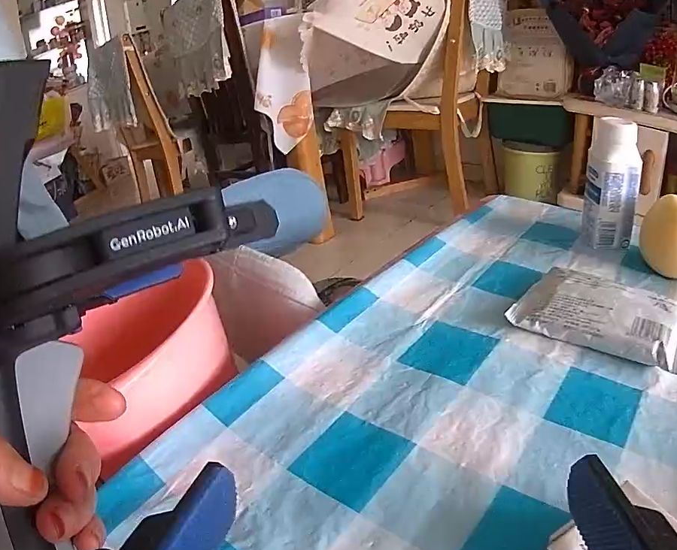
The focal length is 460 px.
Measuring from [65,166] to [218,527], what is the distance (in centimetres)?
344.5

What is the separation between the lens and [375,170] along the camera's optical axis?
6.189 ft

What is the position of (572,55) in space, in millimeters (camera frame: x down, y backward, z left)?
(-772, -1285, -745)

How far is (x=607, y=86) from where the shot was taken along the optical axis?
1118 mm

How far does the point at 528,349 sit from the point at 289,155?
50.15 inches

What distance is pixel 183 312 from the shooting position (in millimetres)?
425

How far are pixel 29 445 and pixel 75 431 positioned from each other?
2.2cm

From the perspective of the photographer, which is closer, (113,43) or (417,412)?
(417,412)

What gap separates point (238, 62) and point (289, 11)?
0.24 m

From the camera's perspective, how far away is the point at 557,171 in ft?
4.77

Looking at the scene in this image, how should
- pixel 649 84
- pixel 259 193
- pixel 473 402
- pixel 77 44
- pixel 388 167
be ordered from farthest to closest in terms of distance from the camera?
pixel 77 44 > pixel 388 167 > pixel 649 84 > pixel 259 193 > pixel 473 402

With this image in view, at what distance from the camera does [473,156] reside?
1.76 meters

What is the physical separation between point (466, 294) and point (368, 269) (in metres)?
1.02

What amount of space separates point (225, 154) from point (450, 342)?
165.6cm

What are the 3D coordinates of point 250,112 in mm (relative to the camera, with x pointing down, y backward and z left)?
(-539, -1440, 299)

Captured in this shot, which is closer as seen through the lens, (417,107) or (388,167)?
(417,107)

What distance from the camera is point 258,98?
4.150 feet

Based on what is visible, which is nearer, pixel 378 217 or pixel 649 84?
pixel 649 84

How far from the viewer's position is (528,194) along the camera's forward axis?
5.043 ft

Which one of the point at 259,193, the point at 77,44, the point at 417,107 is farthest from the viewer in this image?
the point at 77,44

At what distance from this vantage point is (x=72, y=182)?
2919 millimetres

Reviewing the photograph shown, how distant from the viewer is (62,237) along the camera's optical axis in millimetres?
123

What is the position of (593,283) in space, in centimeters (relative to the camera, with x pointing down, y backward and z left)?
(0.2, -33.4, -20.5)
